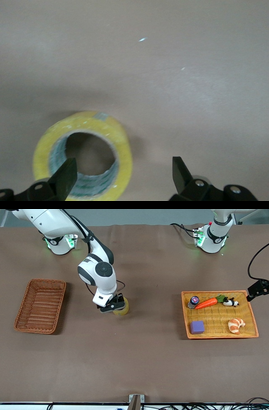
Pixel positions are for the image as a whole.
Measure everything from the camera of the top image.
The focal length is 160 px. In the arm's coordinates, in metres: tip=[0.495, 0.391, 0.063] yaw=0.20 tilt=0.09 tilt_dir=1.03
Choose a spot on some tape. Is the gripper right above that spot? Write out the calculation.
Tape: pixel (84, 155)
Going straight down, the gripper lands at: (124, 154)
Error right in the image ≈ -0.054 m
Error up in the image ≈ -0.017 m
Image right, in the arm's axes = (cos(yaw), sin(yaw)) = (cos(0.20), sin(0.20)) = (0.980, 0.199)
Image up, in the arm's axes = (-sin(yaw), cos(yaw)) = (-0.199, 0.980)
Move = error right × image right + error up × image up = -0.054 × (0.980, 0.199) + (-0.017) × (-0.199, 0.980) = (-0.050, -0.027) m
New position = tip + move = (0.495, 0.391) + (-0.050, -0.027) = (0.445, 0.364) m
Distance to move = √((-0.050)² + (-0.027)²) = 0.057 m
Lined up (within 0.02 m)? 0.057 ≥ 0.02, so no
